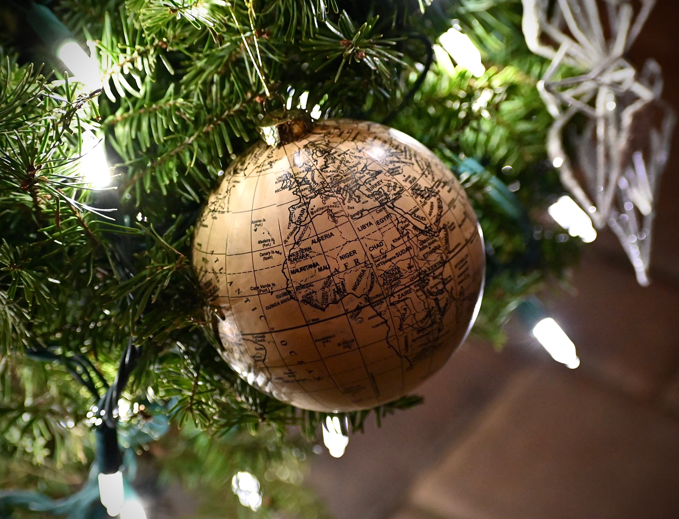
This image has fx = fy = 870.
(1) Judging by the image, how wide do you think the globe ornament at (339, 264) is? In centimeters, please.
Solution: 7.8 centimeters
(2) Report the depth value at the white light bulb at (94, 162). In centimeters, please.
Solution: 24.1 centimeters
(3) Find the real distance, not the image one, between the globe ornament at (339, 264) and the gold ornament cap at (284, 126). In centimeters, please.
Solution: 4.3 centimeters
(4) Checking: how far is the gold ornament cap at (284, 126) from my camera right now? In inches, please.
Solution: 9.3 inches
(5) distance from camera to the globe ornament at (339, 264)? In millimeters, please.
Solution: 220 millimeters
